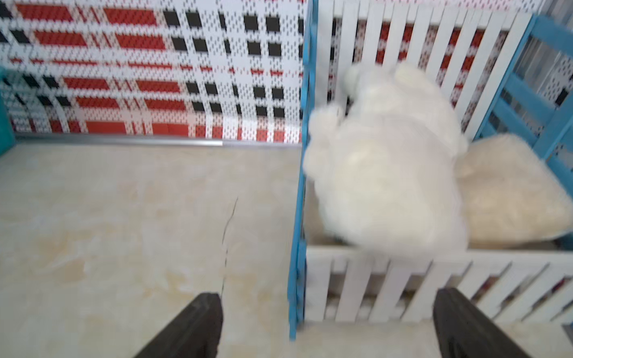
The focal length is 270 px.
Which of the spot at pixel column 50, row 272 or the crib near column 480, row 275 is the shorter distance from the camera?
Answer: crib near column 480, row 275
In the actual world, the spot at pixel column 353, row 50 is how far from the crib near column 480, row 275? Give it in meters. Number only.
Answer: 0.30
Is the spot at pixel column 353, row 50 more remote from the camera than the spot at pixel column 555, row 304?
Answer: Yes
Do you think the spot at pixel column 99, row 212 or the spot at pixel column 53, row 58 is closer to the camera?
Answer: spot at pixel column 99, row 212
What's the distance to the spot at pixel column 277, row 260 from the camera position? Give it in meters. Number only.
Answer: 0.32
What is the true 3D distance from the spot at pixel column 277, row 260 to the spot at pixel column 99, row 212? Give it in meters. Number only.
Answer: 0.24
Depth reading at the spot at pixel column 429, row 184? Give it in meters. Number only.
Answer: 0.16
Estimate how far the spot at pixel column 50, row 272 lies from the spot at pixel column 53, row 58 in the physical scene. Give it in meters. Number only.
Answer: 0.30
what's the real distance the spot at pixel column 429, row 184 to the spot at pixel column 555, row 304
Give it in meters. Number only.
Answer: 0.22
